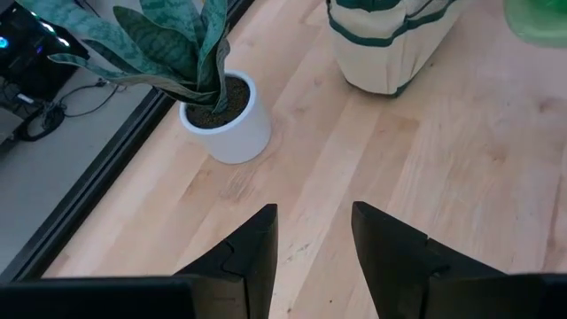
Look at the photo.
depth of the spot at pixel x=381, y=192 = 31.3 cm
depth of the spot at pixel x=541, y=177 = 28.4 cm
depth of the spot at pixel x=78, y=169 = 162.3 cm
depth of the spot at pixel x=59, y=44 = 195.9 cm
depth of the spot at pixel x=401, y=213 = 29.8 cm
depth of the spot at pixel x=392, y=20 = 26.0 cm
